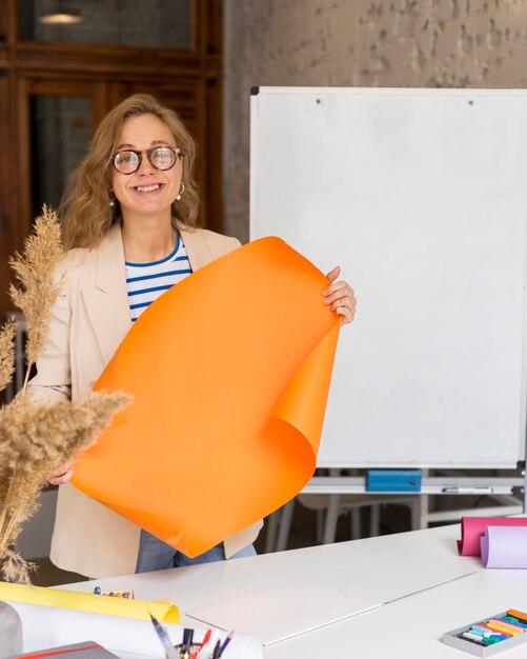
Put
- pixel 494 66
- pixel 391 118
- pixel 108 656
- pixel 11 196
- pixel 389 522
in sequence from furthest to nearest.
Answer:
pixel 11 196 > pixel 389 522 > pixel 494 66 > pixel 391 118 > pixel 108 656

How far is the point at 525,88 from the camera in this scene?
2945 millimetres

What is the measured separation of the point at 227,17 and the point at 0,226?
212 centimetres

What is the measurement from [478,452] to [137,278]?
4.19ft

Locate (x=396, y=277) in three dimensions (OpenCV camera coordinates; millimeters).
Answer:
(408, -160, 2785)

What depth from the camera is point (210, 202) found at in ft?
20.8

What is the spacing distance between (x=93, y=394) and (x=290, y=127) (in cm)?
191

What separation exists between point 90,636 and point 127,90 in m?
5.35

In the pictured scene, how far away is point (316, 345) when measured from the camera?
1.90 meters

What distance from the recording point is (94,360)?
207cm

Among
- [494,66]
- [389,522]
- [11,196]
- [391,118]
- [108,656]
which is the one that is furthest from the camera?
[11,196]

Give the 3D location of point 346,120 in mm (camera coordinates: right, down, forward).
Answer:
(253, -636, 2758)

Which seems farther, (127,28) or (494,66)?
(127,28)

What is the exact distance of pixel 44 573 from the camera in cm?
371

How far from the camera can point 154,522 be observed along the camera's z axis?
1.73 meters

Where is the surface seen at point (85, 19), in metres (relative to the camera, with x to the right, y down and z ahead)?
(-1.18, -2.06, 6.03)

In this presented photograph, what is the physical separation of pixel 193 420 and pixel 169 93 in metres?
4.81

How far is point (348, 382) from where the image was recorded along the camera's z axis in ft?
9.21

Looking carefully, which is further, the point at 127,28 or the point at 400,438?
the point at 127,28

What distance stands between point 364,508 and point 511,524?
9.55ft

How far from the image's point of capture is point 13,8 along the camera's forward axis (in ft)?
19.3

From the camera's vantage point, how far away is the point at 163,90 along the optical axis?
20.3ft

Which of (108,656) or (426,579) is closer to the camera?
(108,656)
